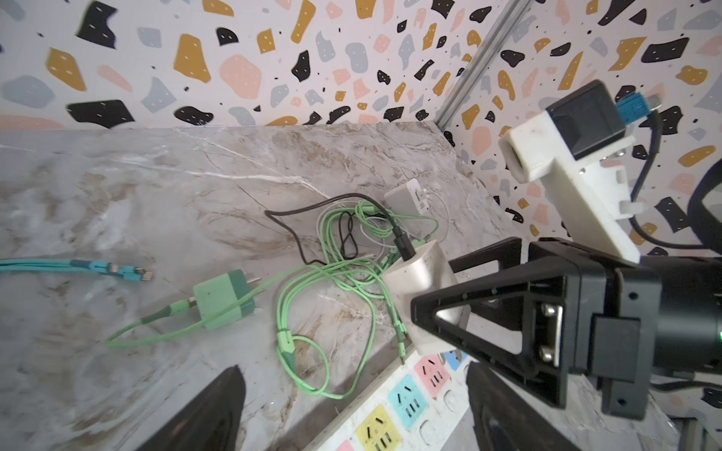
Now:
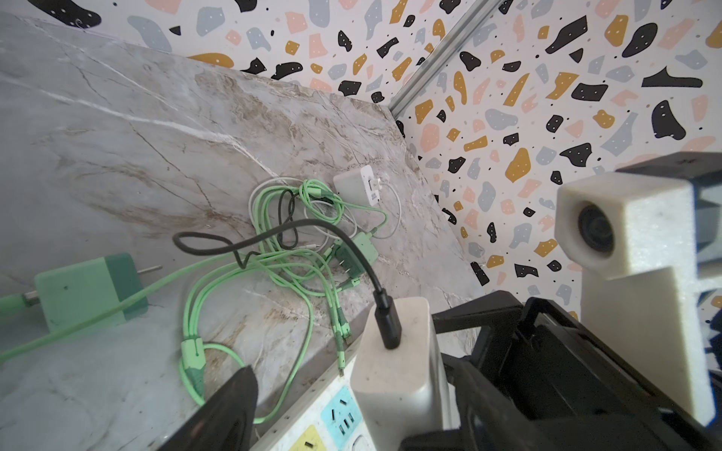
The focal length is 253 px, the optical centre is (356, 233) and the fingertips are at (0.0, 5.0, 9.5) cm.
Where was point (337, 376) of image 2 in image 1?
[399, 365]
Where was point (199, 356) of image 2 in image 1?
[290, 343]
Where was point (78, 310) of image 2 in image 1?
[216, 307]
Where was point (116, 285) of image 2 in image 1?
[235, 290]
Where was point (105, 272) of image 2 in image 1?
[228, 282]
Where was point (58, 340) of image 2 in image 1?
[206, 325]
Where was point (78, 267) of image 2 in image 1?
[214, 279]
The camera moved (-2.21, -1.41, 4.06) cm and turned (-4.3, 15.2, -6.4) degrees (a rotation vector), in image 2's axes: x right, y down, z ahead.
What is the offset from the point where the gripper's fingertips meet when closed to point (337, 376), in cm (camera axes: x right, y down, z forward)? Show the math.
Match in image 1: (399, 365)
Lens distortion: small
Without the rotation = (399, 365) rotated by (4.3, -15.2, 6.4) degrees = (318, 342)
Parallax in y = 342 - 376 = -34 px
Pixels from centre = 342 - 233 = 109 px
Depth = (focal length * move down - pixels from centre * move ahead) / parallax = (253 * (-1.41) - 109 * 4.06) / (-34) = (-356.73 - 442.54) / (-34) = -799.27 / (-34) = 23.5 cm
Right of the camera: about -1.8 cm
Down from the camera: about 12.3 cm
Offset = (right, down, depth) - fingertips = (-1.8, 12.3, 23.5) - (0.0, 5.0, 9.5) = (-1.8, 7.3, 14.0) cm
Between the fingers? no
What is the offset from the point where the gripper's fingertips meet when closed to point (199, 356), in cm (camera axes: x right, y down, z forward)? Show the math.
Match in image 1: (290, 343)
Lens distortion: small
Without the rotation = (290, 343) rotated by (4.3, -15.2, 6.4) degrees = (202, 320)
Parallax in y = 320 - 356 = -36 px
Pixels from centre = 320 - 233 = 87 px
Depth = (focal length * move down - pixels from centre * move ahead) / parallax = (253 * (-1.41) - 87 * 4.06) / (-36) = (-356.73 - 353.22) / (-36) = -709.95 / (-36) = 19.7 cm
Right of the camera: about -12.3 cm
Down from the camera: about 8.9 cm
Offset = (right, down, depth) - fingertips = (-12.3, 8.9, 19.7) - (0.0, 5.0, 9.5) = (-12.3, 3.9, 10.2) cm
Between the fingers? no
